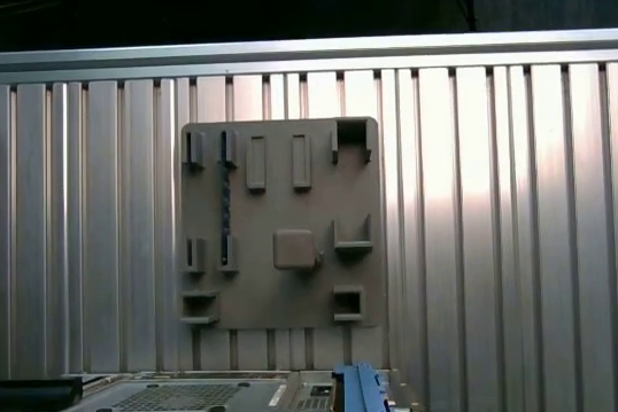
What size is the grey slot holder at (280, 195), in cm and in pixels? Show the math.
Physical size ≈ 21.4 cm
Edge pixels: (280, 121), (284, 327)
Size in pixels = √((284 - 280)² + (327 - 121)²) = 206 px
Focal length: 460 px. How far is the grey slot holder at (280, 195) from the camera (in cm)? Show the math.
Depth = focal length · physical size / size in pixels = 460 · 21.4 / 206 = 47.8 cm
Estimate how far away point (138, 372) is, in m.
0.476
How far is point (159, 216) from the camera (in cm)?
48.0
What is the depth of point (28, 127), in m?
0.485
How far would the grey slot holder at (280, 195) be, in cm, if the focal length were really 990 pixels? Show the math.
Depth = focal length · physical size / size in pixels = 990 · 21.4 / 206 = 102.8 cm
